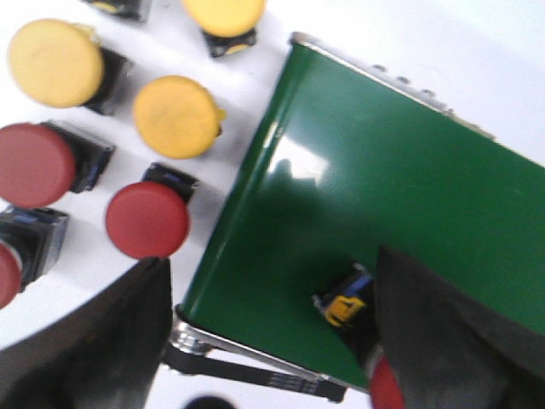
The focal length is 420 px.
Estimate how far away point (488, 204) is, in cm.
21.9
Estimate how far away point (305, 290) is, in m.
0.214
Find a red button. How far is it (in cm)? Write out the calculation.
Location: (146, 213)
Opposite edges: (105, 222), (188, 217)
Span in the image = sqrt((188 - 105)^2 + (222 - 217)^2) = 83 px
Real span ≈ 3.7 cm
Distance = focal length * real span / span in the image = 420 * 3.7 / 83 = 18.7 cm
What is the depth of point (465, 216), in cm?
21.9
